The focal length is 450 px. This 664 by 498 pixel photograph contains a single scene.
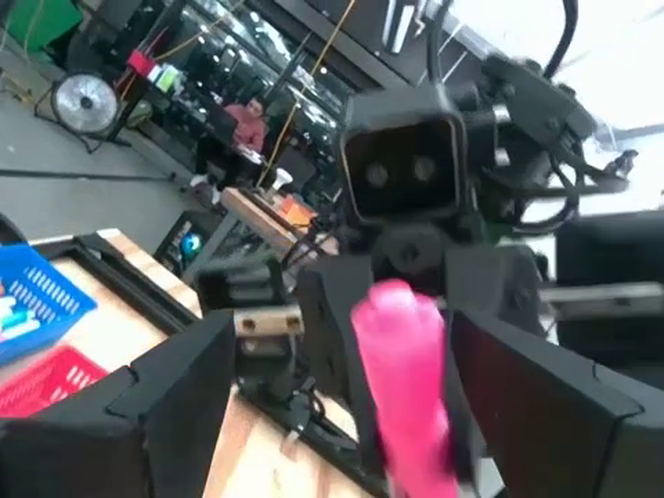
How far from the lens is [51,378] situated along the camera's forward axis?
1.289ft

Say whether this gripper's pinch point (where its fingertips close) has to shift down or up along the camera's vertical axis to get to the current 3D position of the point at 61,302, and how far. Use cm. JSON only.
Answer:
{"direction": "down", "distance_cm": 3.9}

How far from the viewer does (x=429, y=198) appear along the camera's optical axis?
18.5 centimetres

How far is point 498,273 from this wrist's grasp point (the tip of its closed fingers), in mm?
66

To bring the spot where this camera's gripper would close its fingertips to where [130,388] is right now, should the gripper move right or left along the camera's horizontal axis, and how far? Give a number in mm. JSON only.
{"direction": "left", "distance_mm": 34}

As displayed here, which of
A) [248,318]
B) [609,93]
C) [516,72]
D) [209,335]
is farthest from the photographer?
[609,93]

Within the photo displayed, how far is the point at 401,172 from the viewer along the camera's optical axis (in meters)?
0.18

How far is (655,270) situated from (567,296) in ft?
0.10

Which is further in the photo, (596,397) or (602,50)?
(602,50)

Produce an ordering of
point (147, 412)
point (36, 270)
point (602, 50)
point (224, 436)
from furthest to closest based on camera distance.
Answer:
1. point (602, 50)
2. point (224, 436)
3. point (36, 270)
4. point (147, 412)

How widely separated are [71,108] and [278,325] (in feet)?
14.07

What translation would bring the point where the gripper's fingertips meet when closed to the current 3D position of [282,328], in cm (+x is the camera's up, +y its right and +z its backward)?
(-1.3, -2.5, -7.9)

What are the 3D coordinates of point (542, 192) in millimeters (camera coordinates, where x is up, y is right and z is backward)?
(28, 105, -229)

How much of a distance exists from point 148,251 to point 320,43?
8.671ft

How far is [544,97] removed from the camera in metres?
0.22

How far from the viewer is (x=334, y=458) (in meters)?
0.65

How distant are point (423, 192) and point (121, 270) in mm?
618

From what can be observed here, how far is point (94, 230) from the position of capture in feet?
8.84

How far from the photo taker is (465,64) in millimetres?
4048

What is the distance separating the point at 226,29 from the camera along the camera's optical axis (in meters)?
4.26

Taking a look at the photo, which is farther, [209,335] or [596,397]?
[209,335]

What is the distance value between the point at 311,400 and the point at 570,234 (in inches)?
22.59

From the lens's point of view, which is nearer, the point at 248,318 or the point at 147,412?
the point at 147,412

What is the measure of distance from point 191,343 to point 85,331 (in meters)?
0.53

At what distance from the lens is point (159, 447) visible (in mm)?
63

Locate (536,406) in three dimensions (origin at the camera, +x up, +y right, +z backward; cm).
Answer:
(-2.7, 3.4, -7.7)

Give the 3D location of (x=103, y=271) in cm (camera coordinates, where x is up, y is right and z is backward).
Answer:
(-3.4, -33.6, -63.6)
